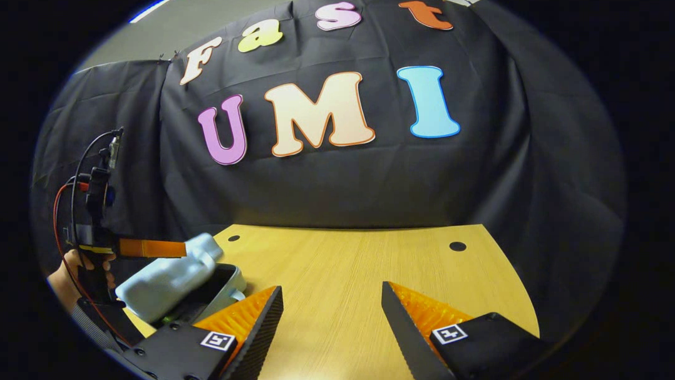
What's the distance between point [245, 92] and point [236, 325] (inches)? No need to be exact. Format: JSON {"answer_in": 34}
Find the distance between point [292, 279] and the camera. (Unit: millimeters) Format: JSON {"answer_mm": 493}
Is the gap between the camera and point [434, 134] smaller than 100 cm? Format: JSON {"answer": true}
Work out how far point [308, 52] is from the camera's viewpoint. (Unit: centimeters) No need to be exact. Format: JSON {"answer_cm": 60}
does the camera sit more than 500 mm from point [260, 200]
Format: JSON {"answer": true}
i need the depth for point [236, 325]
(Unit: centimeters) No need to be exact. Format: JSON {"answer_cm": 8}
